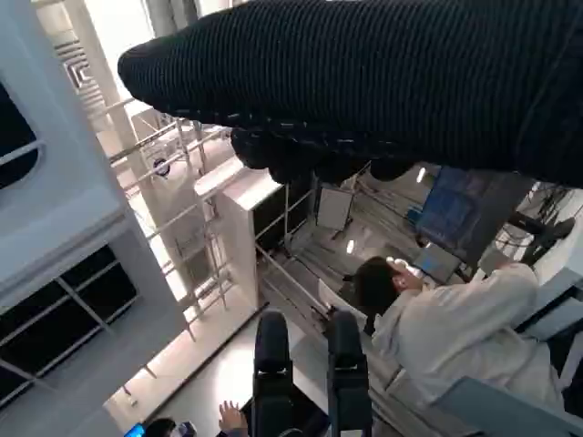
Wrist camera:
**How far back from the lens is the person located at (437, 319) in centimeters? Tell me briefly.**
Around 103.4 cm.

**Is the distance from the camera to the spot at pixel (332, 49) smaller than the distance from the camera to the spot at pixel (472, 320)?**
yep

**Distance of the spot at pixel (332, 49) relative to the person located at (437, 319) in centimeters? Tell me briefly.**
It's about 109.9 cm.

**Which sits in front relative to the camera, the spot at pixel (378, 296) or the spot at pixel (415, 344)? Tell me briefly.**
Closer: the spot at pixel (415, 344)

**In this picture, how far from the camera is the spot at pixel (444, 73) in centimeters? Tell me briefly.**
It's about 5.8 cm away.

**How far away from the viewer does the spot at pixel (378, 295) sit in centimeters? Tell me briefly.**
122.8 cm or so.

**The spot at pixel (469, 25) — depth in centimeters? Tell me briefly.**
Maybe 5.6 cm.

**Distance, the spot at pixel (469, 25) to the spot at pixel (472, 320) in centimeters? Tell me briefly.**
The distance is about 109.7 cm.

